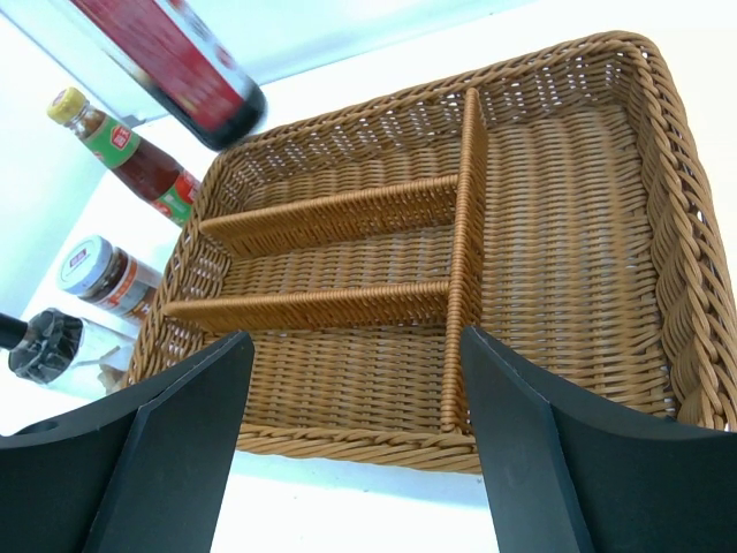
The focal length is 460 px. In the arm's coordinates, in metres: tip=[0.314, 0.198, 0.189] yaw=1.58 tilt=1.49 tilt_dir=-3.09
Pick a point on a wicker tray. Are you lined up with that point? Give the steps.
Wicker tray: at (331, 241)
Spot straight below the gripper: (459, 429)
Gap right in the image ~ -0.105 m
Gap up in the image ~ 0.189 m
Image right, in the arm's axes = (cos(yaw), sin(yaw)) = (cos(1.58), sin(1.58)) = (-0.009, 1.000)
Image up, in the arm's axes = (-sin(yaw), cos(yaw)) = (-1.000, -0.009)
Move = gap right * image right + gap up * image up = -0.105 * (-0.009, 1.000) + 0.189 * (-1.000, -0.009) = (-0.188, -0.107) m
New position = tip + move = (0.314, 0.198) + (-0.188, -0.107) = (0.126, 0.091) m
Distance to move = sqrt((-0.188)**2 + (-0.107)**2) = 0.216 m
Lined up (within 0.02 m)? 0.216 >= 0.02, so no
